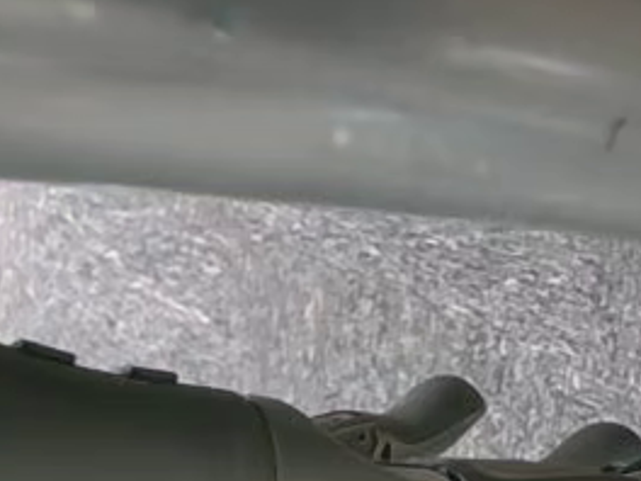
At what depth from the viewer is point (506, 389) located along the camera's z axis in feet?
2.890

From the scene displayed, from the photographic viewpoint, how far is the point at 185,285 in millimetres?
1299

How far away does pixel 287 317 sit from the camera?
3.716ft

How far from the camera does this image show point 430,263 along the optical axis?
0.944m

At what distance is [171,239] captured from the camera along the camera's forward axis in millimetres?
1315

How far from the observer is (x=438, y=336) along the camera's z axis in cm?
94.4

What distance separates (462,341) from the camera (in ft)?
3.010

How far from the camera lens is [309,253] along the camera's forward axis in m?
1.094
